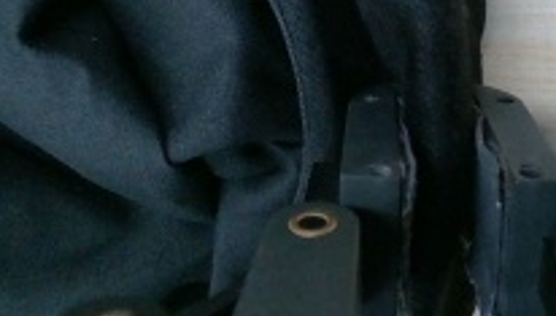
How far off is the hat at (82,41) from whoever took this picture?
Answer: 10.4cm
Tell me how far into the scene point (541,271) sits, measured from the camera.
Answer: 7.3cm
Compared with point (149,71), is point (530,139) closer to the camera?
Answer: yes
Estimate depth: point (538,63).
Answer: 11.9cm
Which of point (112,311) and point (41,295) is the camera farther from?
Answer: point (41,295)
